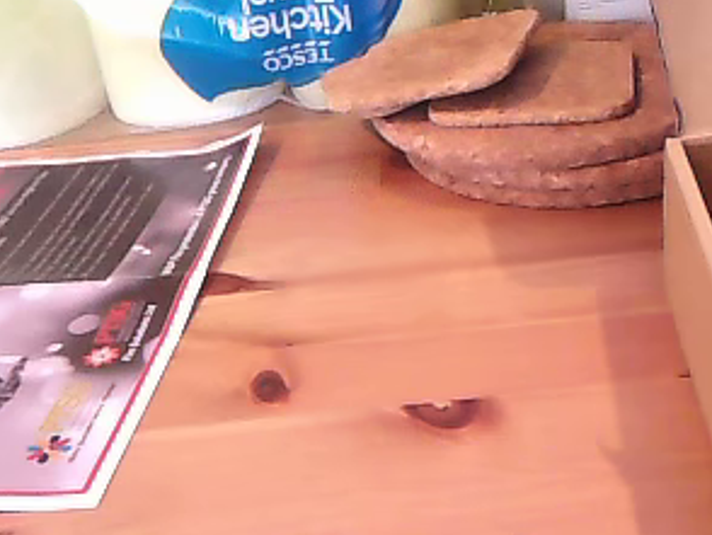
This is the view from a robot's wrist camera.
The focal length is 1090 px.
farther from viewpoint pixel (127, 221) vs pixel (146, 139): Pixel (146, 139).
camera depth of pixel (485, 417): 35.1 cm.
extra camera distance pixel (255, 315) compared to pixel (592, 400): 7.8 cm.
